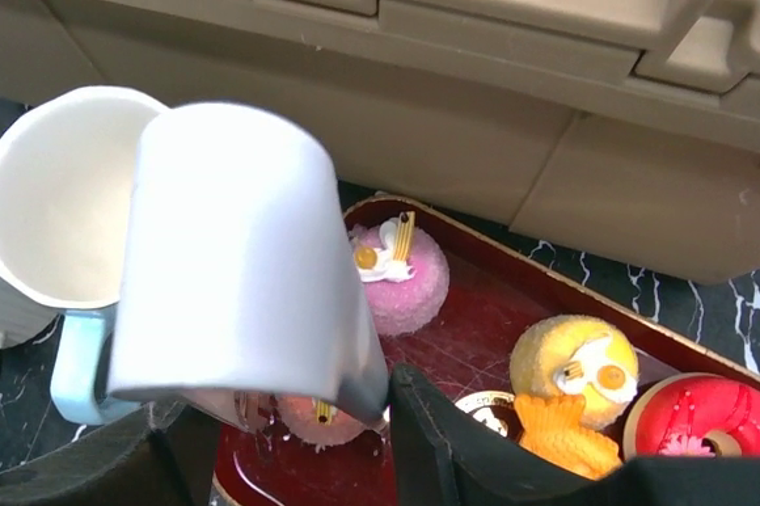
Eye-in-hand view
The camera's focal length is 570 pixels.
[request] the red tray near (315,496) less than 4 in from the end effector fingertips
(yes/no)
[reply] no
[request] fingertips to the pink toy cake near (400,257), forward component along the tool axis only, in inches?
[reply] The pink toy cake near (400,257) is 3.9 in ahead.
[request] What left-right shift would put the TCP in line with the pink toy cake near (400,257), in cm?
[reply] Roughly 3.9 cm to the right for the pink toy cake near (400,257).
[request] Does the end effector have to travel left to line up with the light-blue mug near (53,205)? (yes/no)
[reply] yes
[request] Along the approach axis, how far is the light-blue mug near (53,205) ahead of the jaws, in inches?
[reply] 2.9 in from the fingertips.
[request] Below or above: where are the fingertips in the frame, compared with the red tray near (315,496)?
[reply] The fingertips appear above the red tray near (315,496) in the frame.
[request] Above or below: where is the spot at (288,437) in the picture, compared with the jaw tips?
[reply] The spot at (288,437) appears below the jaw tips in the picture.
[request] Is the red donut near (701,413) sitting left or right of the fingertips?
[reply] Right for the red donut near (701,413).
